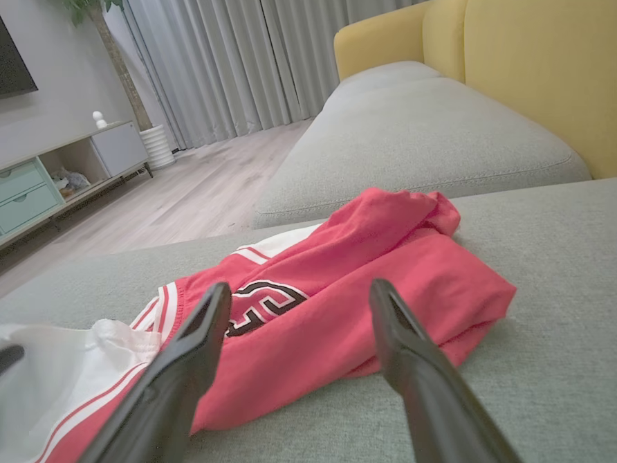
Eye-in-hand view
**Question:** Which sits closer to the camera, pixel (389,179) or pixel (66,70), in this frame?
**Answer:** pixel (389,179)

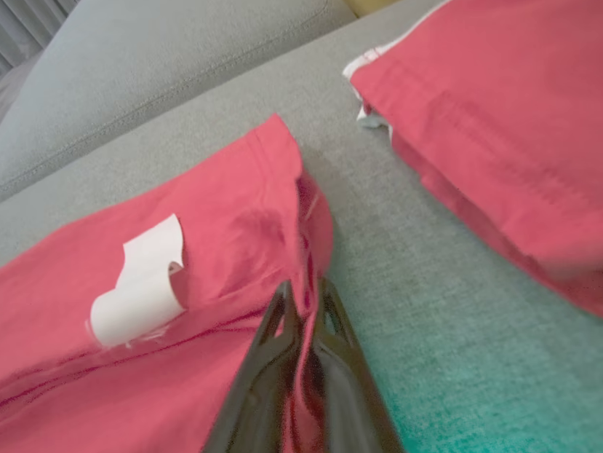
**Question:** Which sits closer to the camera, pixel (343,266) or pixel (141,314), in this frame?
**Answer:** pixel (141,314)

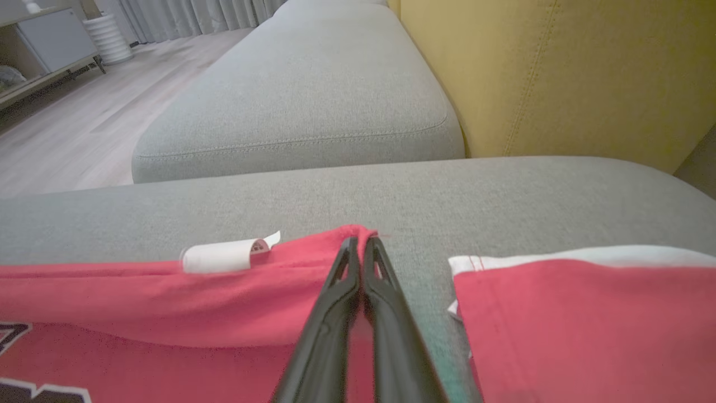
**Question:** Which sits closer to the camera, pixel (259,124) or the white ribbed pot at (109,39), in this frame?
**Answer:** pixel (259,124)

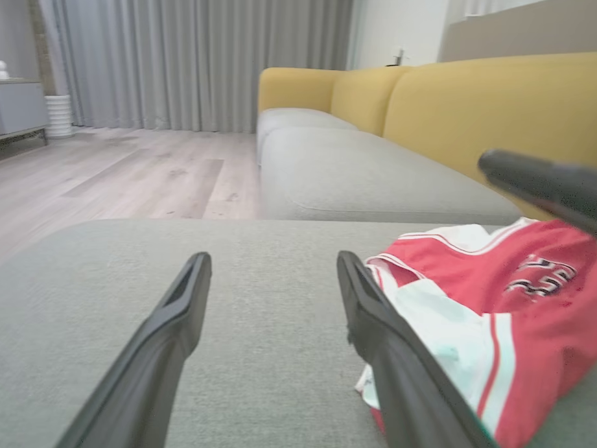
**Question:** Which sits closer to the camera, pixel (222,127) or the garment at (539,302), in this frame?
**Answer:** garment at (539,302)

